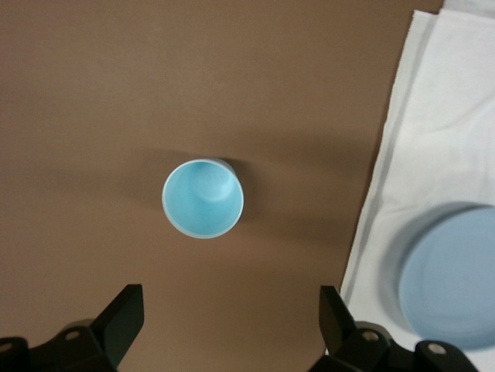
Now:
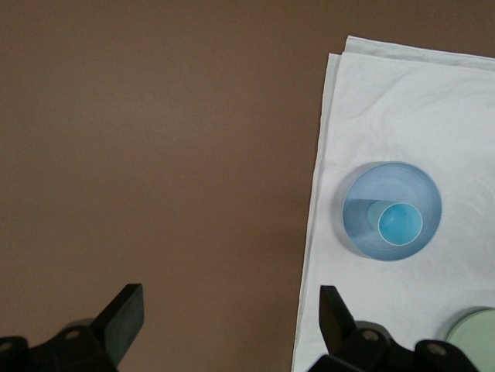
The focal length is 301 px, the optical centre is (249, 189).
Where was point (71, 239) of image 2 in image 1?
out of view
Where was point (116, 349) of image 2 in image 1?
on the gripper
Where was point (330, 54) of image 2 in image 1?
[417, 12]
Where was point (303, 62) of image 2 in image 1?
[367, 24]
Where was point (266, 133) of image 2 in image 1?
[291, 146]
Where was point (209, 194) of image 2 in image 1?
hidden
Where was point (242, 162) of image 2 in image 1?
[248, 190]
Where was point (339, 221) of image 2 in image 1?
[390, 285]
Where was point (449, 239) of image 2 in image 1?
out of view
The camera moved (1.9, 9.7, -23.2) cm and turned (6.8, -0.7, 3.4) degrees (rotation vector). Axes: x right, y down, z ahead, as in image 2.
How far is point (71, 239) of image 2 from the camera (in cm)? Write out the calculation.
Match in image 1: out of view, so can't triangulate
Depth by eye ≈ 60.6 cm
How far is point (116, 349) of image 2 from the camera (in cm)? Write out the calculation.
Match in image 1: it moves with the camera, so can't triangulate
Depth by eye ≈ 12.5 cm
